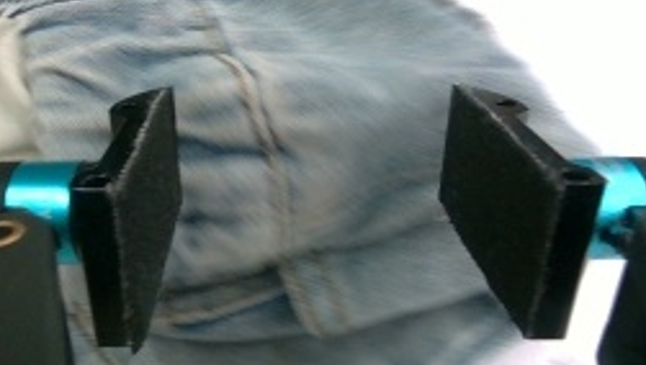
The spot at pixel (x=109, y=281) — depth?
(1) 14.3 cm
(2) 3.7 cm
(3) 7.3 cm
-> (3) 7.3 cm
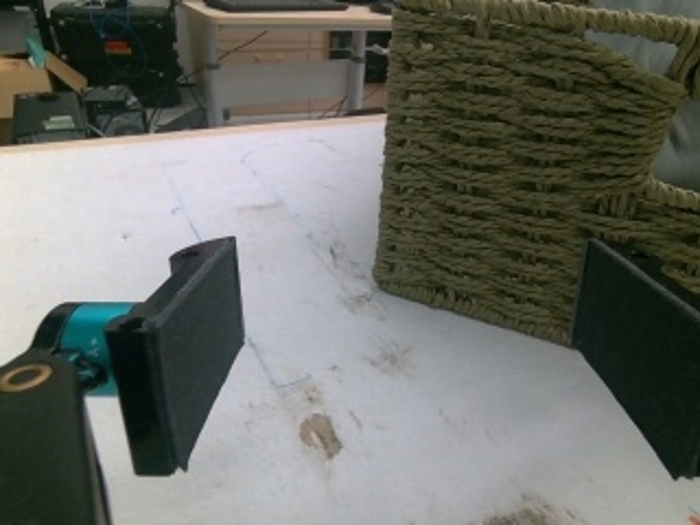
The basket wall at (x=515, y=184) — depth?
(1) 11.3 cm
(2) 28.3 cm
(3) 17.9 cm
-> (3) 17.9 cm
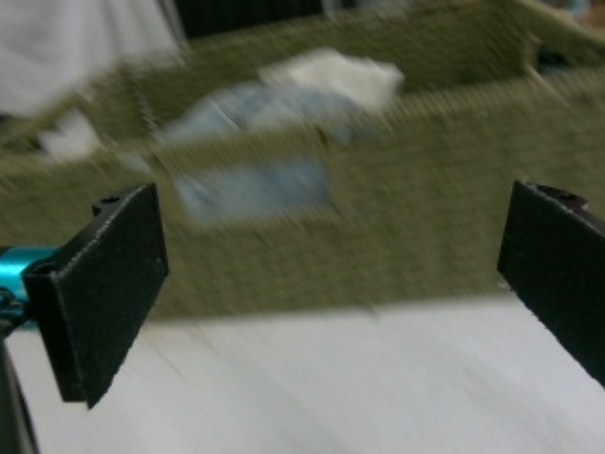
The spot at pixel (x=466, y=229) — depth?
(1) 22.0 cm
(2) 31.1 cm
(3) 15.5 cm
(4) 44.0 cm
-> (1) 22.0 cm
